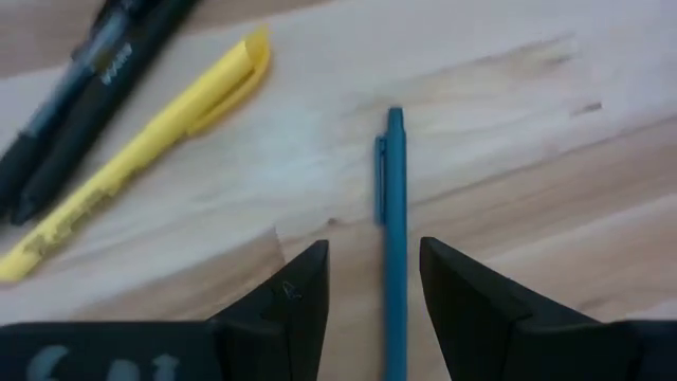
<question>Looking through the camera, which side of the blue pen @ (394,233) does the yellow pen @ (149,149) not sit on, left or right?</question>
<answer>right</answer>
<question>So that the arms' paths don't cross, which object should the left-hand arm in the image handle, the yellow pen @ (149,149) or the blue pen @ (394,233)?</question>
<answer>the yellow pen</answer>
